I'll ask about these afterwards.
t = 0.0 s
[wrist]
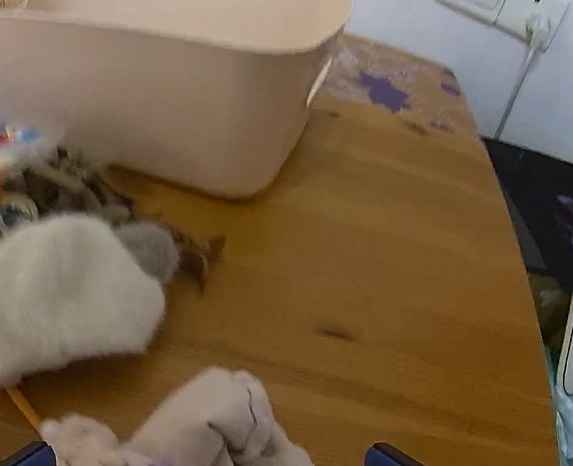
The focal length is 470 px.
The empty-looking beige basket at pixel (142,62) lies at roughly 23 centimetres from the camera.
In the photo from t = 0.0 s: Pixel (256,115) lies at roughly 25 centimetres from the camera.
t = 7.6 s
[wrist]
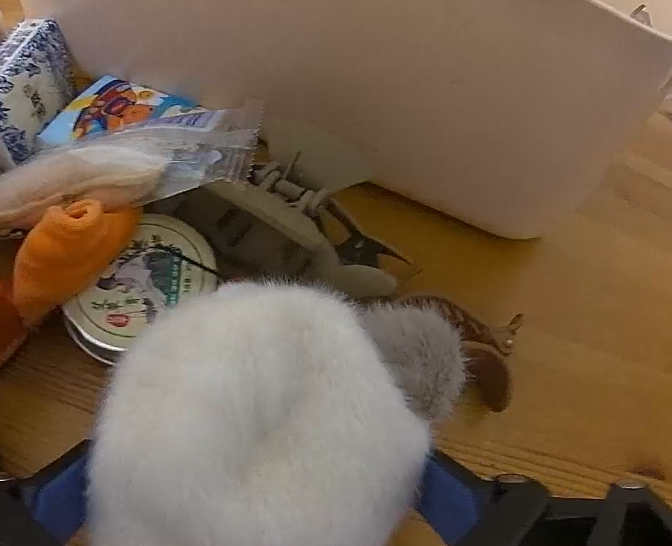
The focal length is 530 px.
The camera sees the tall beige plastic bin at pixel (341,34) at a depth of 15 centimetres.
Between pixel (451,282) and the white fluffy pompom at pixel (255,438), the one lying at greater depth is pixel (451,282).
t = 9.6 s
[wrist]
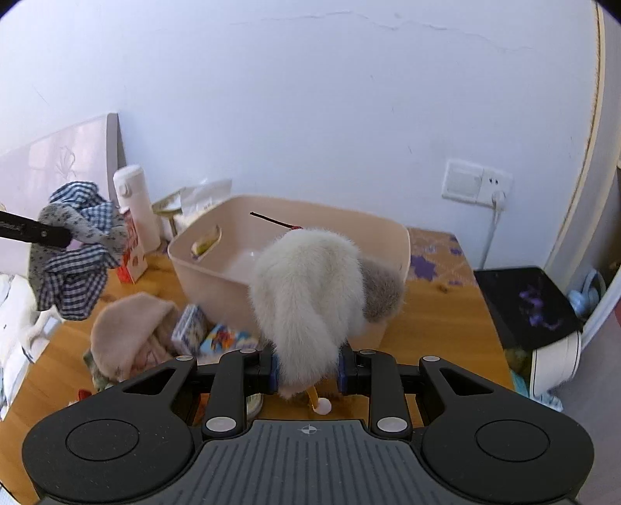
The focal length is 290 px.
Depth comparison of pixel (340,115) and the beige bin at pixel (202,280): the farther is pixel (340,115).
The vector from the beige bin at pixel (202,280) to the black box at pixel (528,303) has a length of 60 centimetres.
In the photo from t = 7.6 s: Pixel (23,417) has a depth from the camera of 14 centimetres.
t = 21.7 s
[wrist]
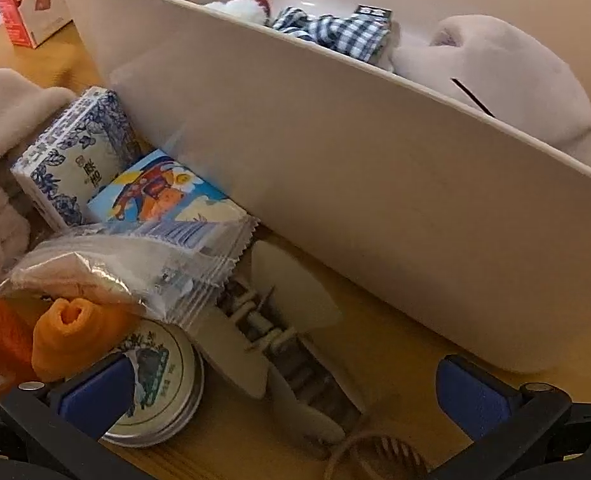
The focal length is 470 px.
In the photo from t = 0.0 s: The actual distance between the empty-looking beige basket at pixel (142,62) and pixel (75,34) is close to 4 centimetres.
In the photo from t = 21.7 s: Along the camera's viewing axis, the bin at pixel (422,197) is 12 centimetres out.
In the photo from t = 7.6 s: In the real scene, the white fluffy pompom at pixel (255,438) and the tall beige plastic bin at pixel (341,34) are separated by 12 centimetres, point to point.
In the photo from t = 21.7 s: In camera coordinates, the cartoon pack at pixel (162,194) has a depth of 20 centimetres.
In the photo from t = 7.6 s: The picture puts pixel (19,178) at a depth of 15 centimetres.
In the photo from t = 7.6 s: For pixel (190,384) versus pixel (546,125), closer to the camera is pixel (190,384).
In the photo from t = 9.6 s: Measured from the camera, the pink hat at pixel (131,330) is 26 centimetres away.
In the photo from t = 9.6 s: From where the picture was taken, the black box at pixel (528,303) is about 47 centimetres away.
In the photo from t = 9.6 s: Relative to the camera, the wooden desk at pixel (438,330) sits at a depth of 37 centimetres.
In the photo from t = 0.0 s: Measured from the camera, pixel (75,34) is 23 centimetres away.
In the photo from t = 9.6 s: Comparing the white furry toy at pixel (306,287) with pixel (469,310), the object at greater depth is pixel (469,310).
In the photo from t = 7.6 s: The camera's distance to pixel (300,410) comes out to 11 centimetres.
